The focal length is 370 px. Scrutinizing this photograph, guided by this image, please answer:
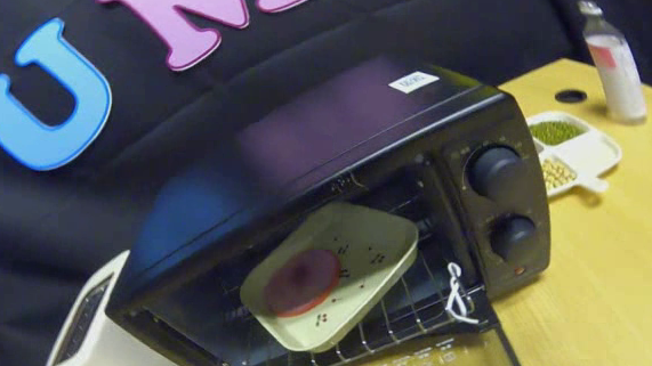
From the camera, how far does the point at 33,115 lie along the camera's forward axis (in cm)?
58.8

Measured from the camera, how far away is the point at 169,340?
25.1 centimetres

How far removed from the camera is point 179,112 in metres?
0.67

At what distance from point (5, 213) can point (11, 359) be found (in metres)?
0.38

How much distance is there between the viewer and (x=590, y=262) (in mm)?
270

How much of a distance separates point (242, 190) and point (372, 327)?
0.16 m

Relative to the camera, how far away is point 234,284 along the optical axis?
0.38 metres

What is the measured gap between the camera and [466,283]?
26.2 centimetres

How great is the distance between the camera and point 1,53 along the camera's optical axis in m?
0.52

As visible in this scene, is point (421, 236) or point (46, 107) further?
point (46, 107)

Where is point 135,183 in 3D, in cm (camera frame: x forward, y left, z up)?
(68.7, 37.7, 1.7)

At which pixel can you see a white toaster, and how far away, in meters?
(105, 356), 0.269 meters

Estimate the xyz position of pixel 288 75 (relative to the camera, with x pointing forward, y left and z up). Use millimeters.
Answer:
(685, 63, 237)

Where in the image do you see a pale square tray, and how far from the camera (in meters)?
(345,276), 0.296 meters

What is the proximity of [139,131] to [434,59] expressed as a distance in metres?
0.60

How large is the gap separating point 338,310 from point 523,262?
0.15m

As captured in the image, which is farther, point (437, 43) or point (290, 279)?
point (437, 43)

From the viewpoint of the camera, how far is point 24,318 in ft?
2.02

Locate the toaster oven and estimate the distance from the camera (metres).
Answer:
[328,225], 0.365 metres

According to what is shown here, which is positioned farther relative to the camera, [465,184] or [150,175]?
[150,175]
